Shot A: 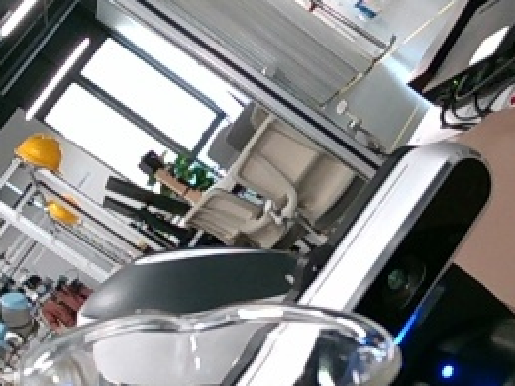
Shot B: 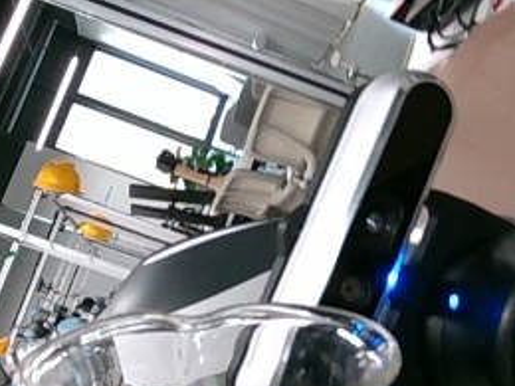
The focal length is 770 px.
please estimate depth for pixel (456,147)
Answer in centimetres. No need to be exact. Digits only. 92
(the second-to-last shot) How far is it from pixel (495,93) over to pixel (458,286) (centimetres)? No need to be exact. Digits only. 89
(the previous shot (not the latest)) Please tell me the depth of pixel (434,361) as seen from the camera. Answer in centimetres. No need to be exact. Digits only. 22
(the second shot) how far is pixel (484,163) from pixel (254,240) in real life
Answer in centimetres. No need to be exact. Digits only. 60
